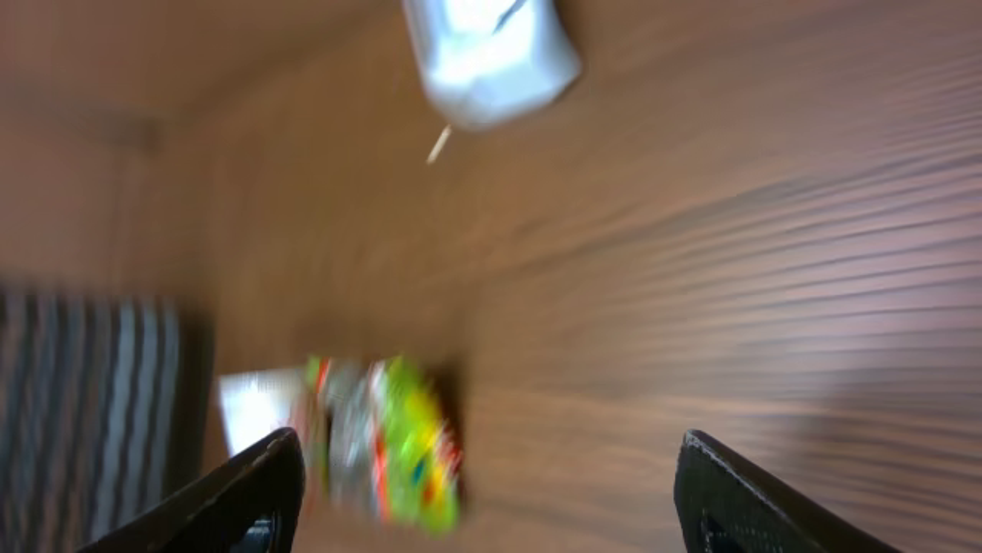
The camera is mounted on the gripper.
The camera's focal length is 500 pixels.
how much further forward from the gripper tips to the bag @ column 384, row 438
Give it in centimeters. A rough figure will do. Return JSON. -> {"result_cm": 20}
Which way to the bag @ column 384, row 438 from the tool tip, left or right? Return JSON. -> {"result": "left"}
